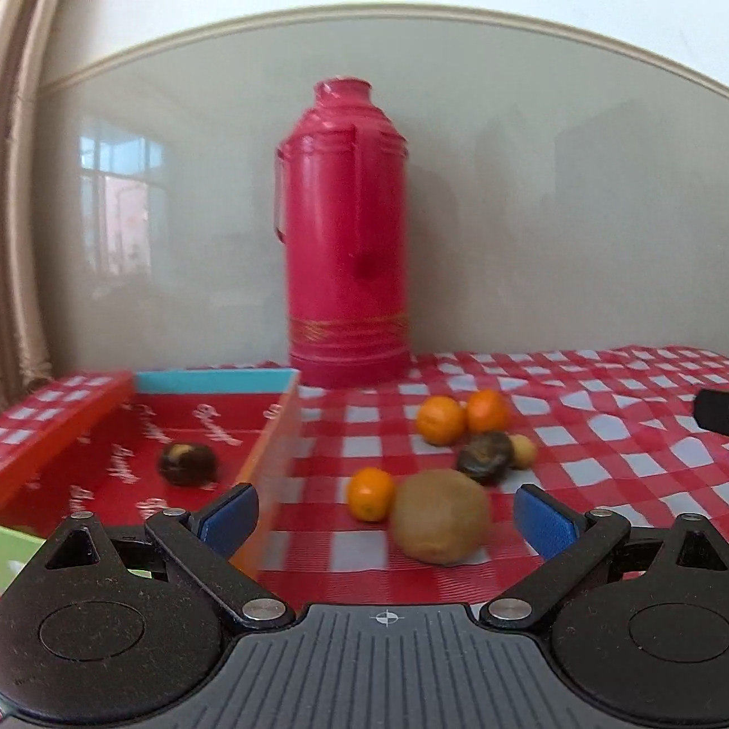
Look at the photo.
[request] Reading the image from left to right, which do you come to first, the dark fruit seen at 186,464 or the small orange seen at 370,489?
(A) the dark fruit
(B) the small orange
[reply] (A)
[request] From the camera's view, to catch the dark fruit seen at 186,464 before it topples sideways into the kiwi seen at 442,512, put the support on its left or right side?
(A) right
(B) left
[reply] (A)
